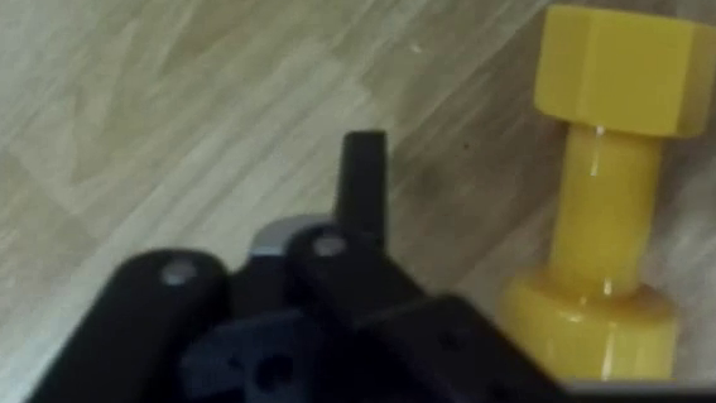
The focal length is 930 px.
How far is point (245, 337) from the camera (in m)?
0.112
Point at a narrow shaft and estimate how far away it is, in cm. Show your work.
Location: (613, 161)
Edge pixels: (592, 295), (616, 131)
Size in pixels = √((616 − 592)² + (295 − 131)²) = 166 px
Real size ≈ 2.8 cm
Depth = focal length × real size ÷ size in pixels = 930 × 2.8 ÷ 166 = 15.7 cm
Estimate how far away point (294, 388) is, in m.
0.118
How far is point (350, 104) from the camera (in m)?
0.179
